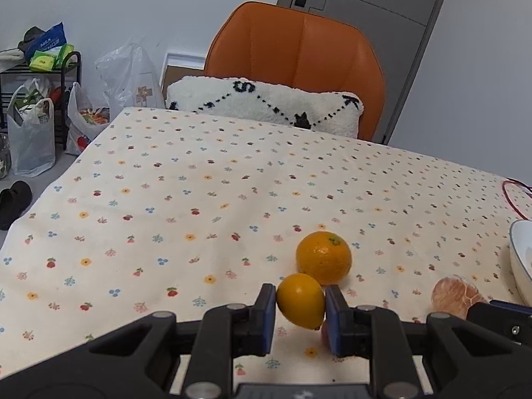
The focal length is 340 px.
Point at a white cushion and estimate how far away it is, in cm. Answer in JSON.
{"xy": [262, 102], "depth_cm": 70.8}
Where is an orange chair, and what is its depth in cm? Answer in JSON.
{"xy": [298, 46], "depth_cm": 82.4}
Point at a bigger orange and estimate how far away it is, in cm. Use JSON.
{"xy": [324, 258], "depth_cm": 22.6}
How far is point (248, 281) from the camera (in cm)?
22.5
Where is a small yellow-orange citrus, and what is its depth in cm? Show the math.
Location: (300, 301)
Edges: (300, 273), (300, 327)
Apparent size = 327 - 273 = 54 px
True size: about 2.5 cm
Depth = focal length * true size / apparent size = 340 * 2.5 / 54 = 15.7 cm
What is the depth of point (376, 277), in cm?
26.1
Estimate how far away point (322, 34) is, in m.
0.823
